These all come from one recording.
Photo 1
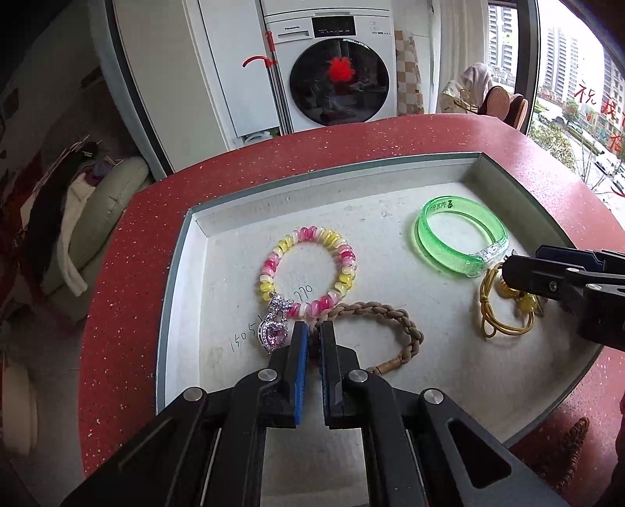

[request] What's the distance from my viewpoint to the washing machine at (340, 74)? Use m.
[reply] The washing machine at (340, 74) has a depth from the camera of 0.867 m.
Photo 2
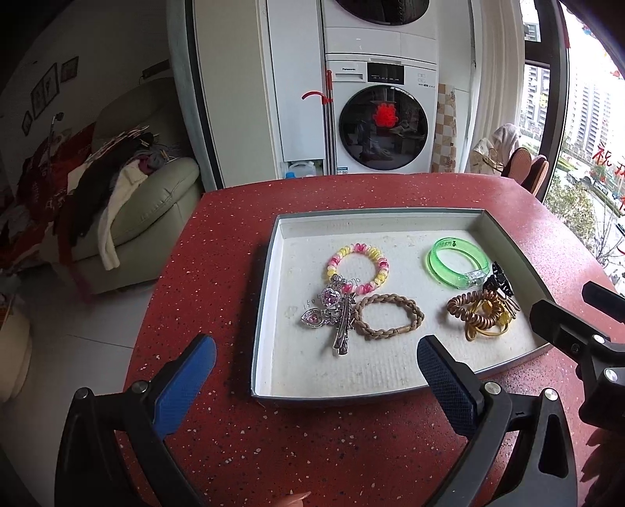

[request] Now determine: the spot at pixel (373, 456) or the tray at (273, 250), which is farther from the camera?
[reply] Looking at the spot at pixel (373, 456) and the tray at (273, 250), the one further back is the tray at (273, 250).
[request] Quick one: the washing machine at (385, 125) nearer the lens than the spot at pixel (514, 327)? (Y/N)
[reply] N
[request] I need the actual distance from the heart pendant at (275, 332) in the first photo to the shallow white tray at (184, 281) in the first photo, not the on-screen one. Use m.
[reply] The vector from the heart pendant at (275, 332) in the first photo to the shallow white tray at (184, 281) in the first photo has a length of 0.077 m.
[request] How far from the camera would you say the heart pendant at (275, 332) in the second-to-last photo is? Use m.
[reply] Looking through the camera, the heart pendant at (275, 332) in the second-to-last photo is about 0.131 m away.
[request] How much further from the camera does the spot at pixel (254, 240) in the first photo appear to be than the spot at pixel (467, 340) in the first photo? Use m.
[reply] The spot at pixel (254, 240) in the first photo is farther from the camera than the spot at pixel (467, 340) in the first photo by 0.075 m.
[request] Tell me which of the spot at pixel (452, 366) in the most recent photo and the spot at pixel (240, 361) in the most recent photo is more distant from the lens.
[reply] In terms of distance to the camera, between the spot at pixel (452, 366) in the most recent photo and the spot at pixel (240, 361) in the most recent photo the larger belongs to the spot at pixel (240, 361) in the most recent photo.
